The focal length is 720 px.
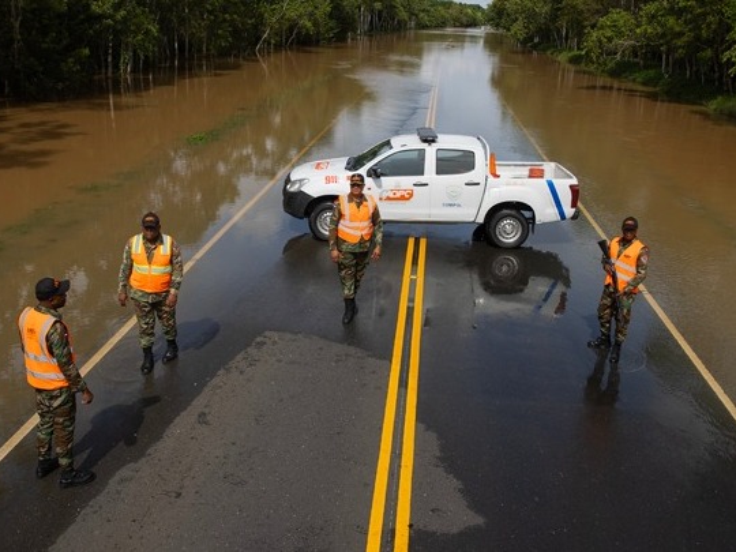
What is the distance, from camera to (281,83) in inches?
1671

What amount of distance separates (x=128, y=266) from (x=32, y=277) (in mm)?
3946

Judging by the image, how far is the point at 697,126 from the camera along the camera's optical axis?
31.0 meters

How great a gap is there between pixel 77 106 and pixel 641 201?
23.6m

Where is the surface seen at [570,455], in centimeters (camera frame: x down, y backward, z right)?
(166, -670, 187)

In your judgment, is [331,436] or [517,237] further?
[517,237]

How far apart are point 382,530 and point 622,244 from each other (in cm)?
463

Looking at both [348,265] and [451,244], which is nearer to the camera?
[348,265]

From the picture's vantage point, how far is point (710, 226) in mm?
15004

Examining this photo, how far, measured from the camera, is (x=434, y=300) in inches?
409

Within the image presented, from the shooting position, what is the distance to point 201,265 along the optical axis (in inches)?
454

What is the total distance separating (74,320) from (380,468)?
4.93 m

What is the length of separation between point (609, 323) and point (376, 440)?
3.73 metres

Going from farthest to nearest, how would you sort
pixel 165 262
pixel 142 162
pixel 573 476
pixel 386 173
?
pixel 142 162 > pixel 386 173 > pixel 165 262 > pixel 573 476

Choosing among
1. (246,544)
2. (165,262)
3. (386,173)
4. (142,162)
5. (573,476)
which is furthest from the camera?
(142,162)

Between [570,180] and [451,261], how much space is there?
2526 millimetres

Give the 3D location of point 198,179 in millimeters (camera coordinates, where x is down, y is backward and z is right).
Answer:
(-2331, -17406, -4086)

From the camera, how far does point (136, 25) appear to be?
3705cm

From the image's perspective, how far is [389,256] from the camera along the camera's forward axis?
12.2 meters

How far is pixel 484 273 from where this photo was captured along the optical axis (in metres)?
11.6

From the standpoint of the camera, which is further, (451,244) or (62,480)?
(451,244)

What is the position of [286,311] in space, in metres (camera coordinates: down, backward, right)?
(0.48, -9.86, -1.11)

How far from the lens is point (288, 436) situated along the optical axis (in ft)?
22.3
